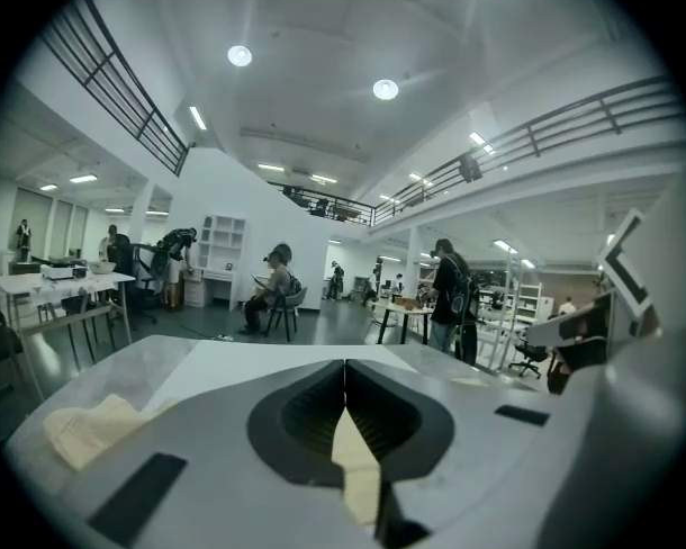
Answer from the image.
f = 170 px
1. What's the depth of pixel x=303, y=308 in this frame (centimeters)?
The depth is 398.2 centimeters.
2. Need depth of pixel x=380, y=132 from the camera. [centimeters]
Approximately 450.3 centimeters.
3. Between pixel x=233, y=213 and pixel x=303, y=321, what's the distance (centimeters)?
Roughly 281.1 centimeters in a straight line.
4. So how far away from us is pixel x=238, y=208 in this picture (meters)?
The depth is 3.298 meters.
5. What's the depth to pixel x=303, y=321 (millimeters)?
Somewhere near 3268 millimeters.
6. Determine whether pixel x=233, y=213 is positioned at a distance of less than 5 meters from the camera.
yes
